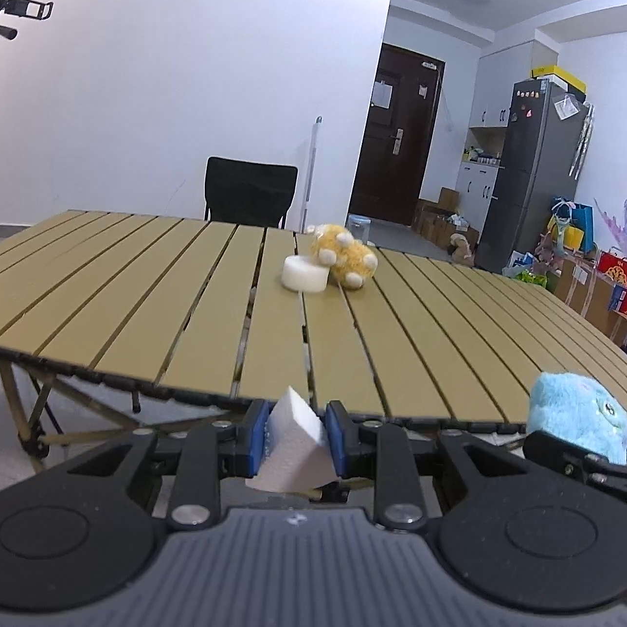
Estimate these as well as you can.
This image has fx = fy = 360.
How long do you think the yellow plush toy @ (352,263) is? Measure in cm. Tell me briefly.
End to end, the yellow plush toy @ (352,263) spans about 9.9 centimetres.
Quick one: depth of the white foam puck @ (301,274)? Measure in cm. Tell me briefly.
From where the picture was taken, the white foam puck @ (301,274) is about 45.3 centimetres away.
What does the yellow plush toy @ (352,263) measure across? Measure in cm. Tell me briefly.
The estimated width of the yellow plush toy @ (352,263) is 5.1 centimetres.
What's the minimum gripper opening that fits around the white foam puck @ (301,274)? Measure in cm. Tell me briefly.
The estimated width of the white foam puck @ (301,274) is 5.8 centimetres.
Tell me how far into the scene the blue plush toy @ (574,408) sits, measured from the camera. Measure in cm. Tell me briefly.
From the lens, the blue plush toy @ (574,408) is about 15.8 centimetres away.
